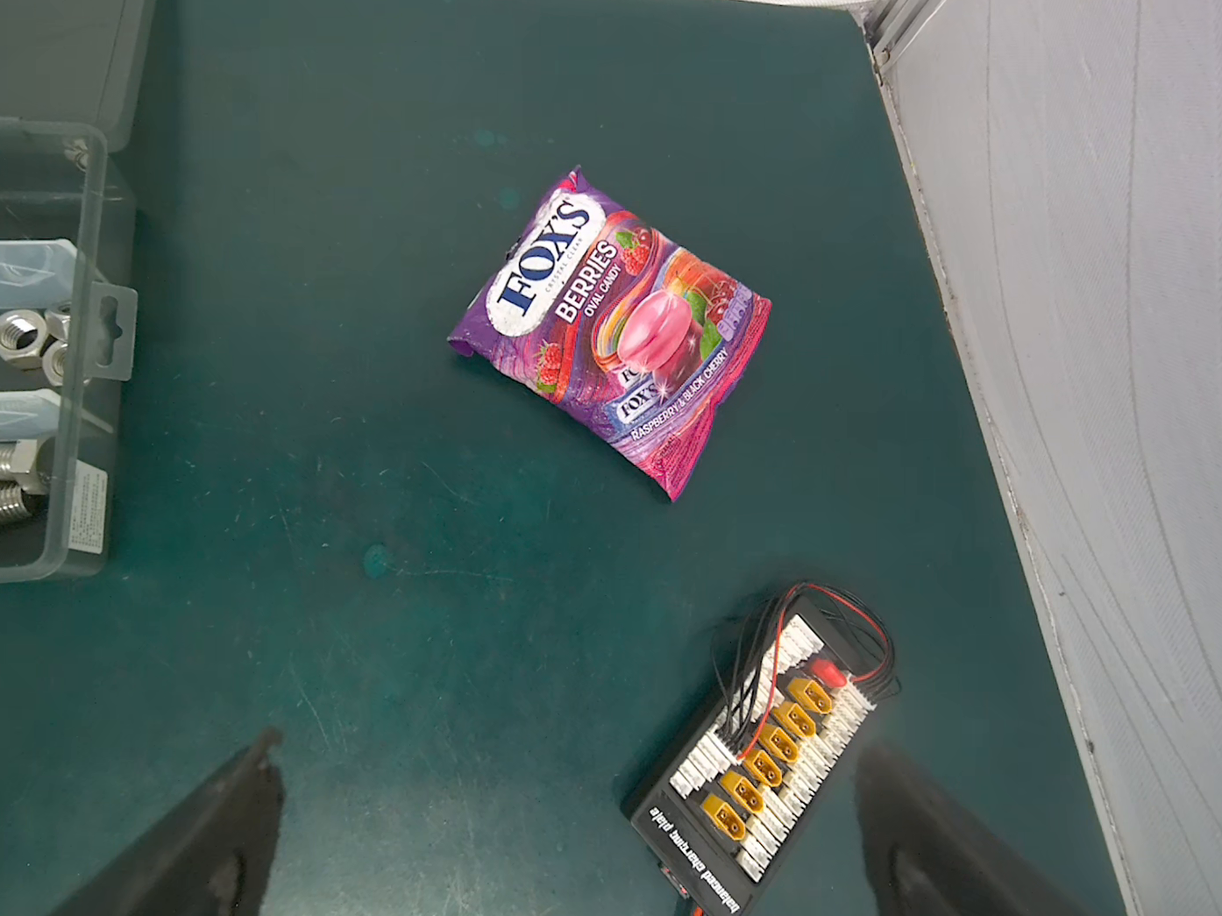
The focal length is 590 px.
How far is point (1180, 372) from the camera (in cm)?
32.9
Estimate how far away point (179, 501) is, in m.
0.287
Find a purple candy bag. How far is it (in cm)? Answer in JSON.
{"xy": [607, 319], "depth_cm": 32.3}
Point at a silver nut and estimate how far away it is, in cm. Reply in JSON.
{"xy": [17, 337], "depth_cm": 28.8}
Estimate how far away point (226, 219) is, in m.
0.331
